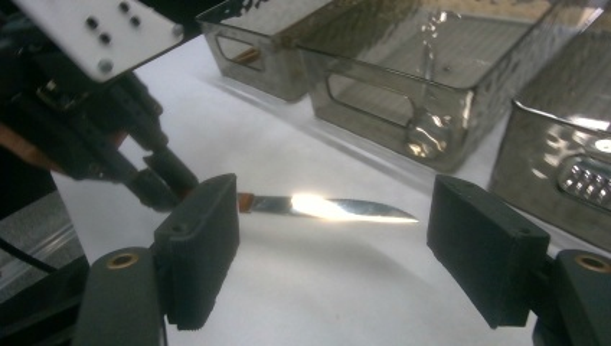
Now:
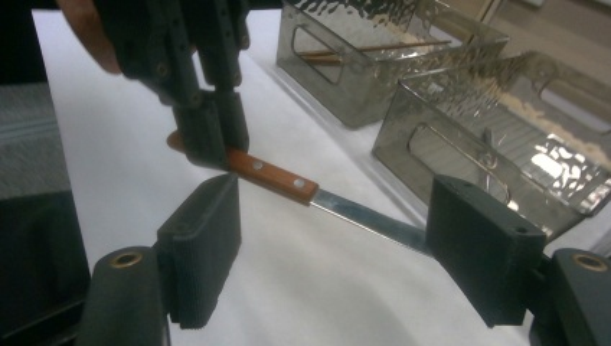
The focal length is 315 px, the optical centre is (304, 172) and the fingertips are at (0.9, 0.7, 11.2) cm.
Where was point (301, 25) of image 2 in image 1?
[218, 33]
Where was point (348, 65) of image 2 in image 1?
[263, 51]
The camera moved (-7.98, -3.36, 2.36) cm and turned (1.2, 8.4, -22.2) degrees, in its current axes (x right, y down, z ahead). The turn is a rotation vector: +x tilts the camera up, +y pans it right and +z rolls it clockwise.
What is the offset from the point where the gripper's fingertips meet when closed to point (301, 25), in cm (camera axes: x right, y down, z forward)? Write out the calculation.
In image 1: (218, 33)
Lens distortion: small
Without the rotation = (218, 33) rotated by (-1.2, -8.4, 22.2) degrees = (229, 4)
Shift in x = 229 - 301 = -72 px
Pixels from centre = 229 - 304 = -75 px
Depth = (focal length · move right - pixels from centre · move ahead) / shift = (315 · (-7.98) - (-75) · 2.36) / (-72) = (-2513.7 - (-177)) / (-72) = -2336.7 / (-72) = 32.5 cm
Right of the camera ≈ -0.3 cm
Down from the camera ≈ -15.3 cm
Offset = (right, down, depth) - fingertips = (-0.3, -15.3, 32.5) - (0.9, 0.7, 11.2) = (-1.2, -16.0, 21.3) cm
Between the fingers? no
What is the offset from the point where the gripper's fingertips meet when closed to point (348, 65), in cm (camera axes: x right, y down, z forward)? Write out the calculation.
In image 1: (263, 51)
Lens distortion: small
Without the rotation = (263, 51) rotated by (-1.2, -8.4, 22.2) degrees = (265, 41)
Shift in x = 265 - 348 = -83 px
Pixels from centre = 265 - 304 = -39 px
Depth = (focal length · move right - pixels from centre · move ahead) / shift = (315 · (-7.98) - (-39) · 2.36) / (-83) = (-2513.7 - (-92.04)) / (-83) = -2421.66 / (-83) = 29.2 cm
Right of the camera = (x - centre x) · depth / focal length = (348 - 304) · 29.2 / 315 = 4.1 cm
Down from the camera = (y - centre y) · depth / focal length = (65 - 172) · 29.2 / 315 = -9.9 cm
Offset = (right, down, depth) - fingertips = (4.1, -9.9, 29.2) - (0.9, 0.7, 11.2) = (3.2, -10.6, 18.0) cm
Between the fingers? no
